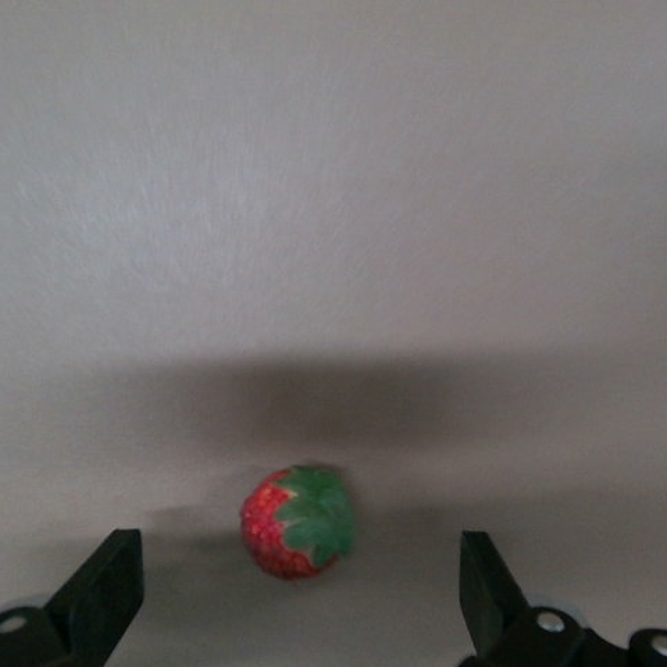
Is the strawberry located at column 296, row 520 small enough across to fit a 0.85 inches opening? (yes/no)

No.

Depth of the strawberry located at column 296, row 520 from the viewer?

The strawberry located at column 296, row 520 sits about 163 millimetres away.

